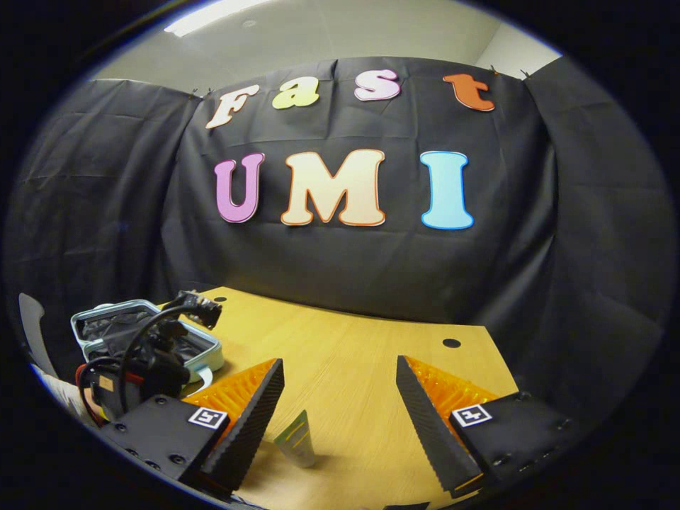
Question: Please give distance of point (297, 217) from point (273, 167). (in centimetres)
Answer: 26.3

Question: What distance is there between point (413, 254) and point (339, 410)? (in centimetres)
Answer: 56.3

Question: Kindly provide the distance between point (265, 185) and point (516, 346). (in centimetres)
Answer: 126.9

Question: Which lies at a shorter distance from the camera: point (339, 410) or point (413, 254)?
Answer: point (339, 410)

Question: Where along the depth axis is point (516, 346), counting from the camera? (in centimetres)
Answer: 65.5

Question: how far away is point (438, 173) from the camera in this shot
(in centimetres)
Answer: 67.4

